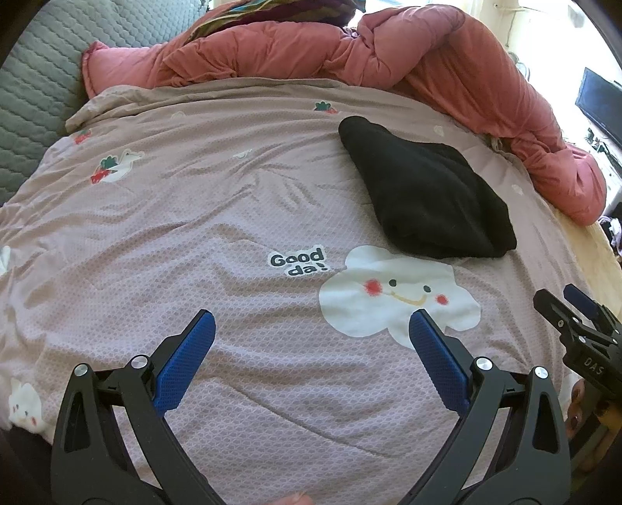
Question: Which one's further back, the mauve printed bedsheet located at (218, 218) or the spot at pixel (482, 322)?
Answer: The mauve printed bedsheet located at (218, 218) is the farther one.

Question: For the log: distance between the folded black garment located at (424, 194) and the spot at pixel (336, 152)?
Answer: Looks like 179 millimeters.

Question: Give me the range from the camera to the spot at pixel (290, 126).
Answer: It's about 369 millimeters away.

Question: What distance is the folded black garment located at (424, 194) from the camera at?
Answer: Looks like 209 millimeters.

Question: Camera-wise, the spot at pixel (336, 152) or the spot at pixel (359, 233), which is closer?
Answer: The spot at pixel (359, 233) is nearer.

